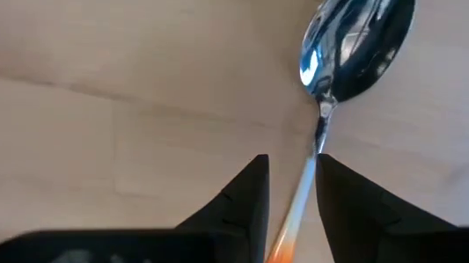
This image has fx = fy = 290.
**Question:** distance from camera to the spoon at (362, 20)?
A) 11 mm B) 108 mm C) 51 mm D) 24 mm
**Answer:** B

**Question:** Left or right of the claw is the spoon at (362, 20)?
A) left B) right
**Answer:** B

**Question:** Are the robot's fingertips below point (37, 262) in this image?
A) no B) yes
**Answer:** A

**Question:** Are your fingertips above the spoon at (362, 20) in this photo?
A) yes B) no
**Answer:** B

